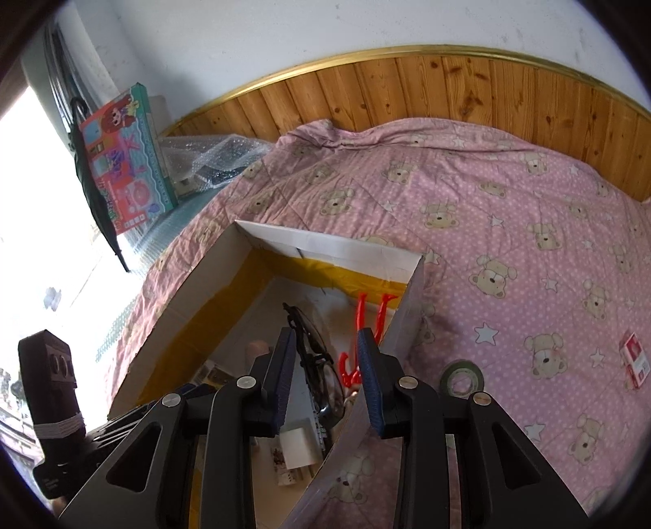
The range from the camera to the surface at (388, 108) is 446 millimetres.
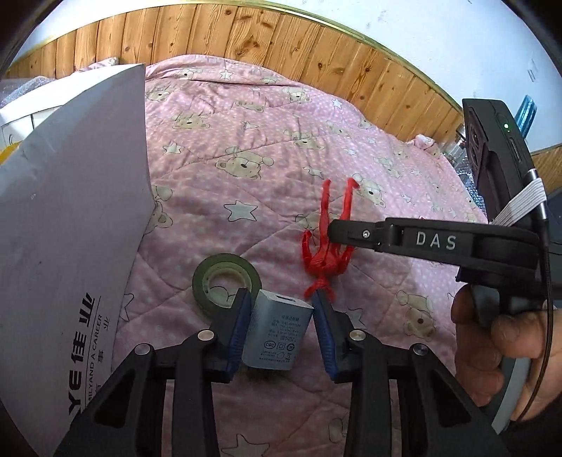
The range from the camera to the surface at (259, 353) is 102 millimetres.
